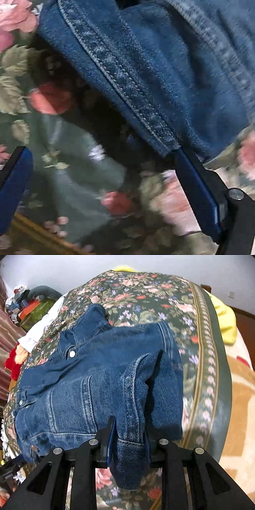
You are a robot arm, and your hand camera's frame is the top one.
how far away is point (173, 2) from the camera in this shot
Reply in plain English.
Relative to the camera, point (173, 2) sits at a depth of 4.1 in.
Based on this photo, what's the distance between point (222, 141) and point (155, 111)? Reply in plain English.
The distance of point (222, 141) from point (155, 111) is about 2.0 in.
What's the depth of point (222, 141) in this frame? Reply in plain English.
From the viewpoint of this photo, point (222, 141) is 5.0 in away.
Please determine whether point (114, 136) is closer to the camera than point (57, 229).
Nope
For the log: distance between point (208, 247) and point (173, 2)? Reply in plain English.
The segment joining point (208, 247) and point (173, 2) has a length of 6.4 in.
Hey, which is nearer the camera, point (208, 247) or point (65, 39)? Reply in plain English.
Of point (208, 247) and point (65, 39), the one in front from the camera's view is point (65, 39).
